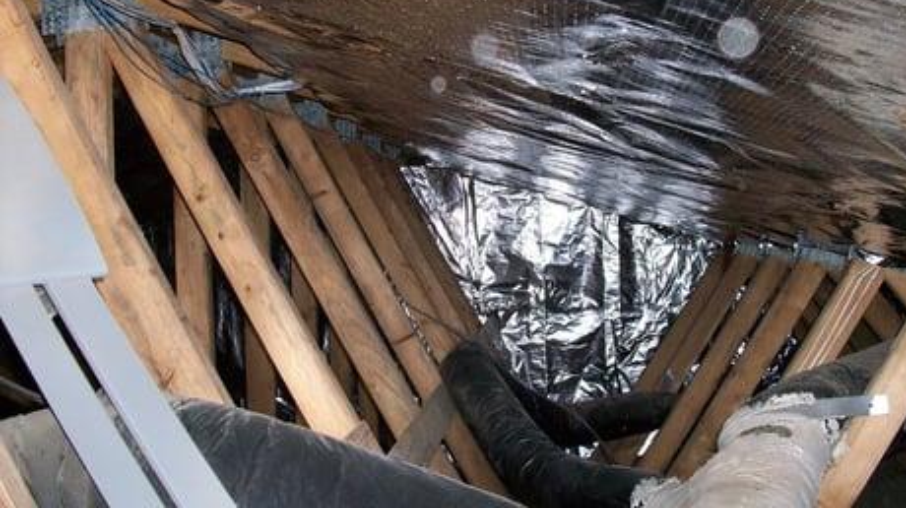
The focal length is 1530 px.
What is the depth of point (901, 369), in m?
4.031
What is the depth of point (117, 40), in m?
4.215
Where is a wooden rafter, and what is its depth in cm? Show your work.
Position in the image: (237, 251)
Edges: (111, 42), (363, 444)
Size in pixels = sqrt((363 - 111)^2 + (444 - 42)^2) = 474 px
Physical size ≈ 123.1 cm
Depth = focal length * physical size / size in pixels = 1530 * 123.1 / 474 = 397.3 cm
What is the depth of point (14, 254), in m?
3.151
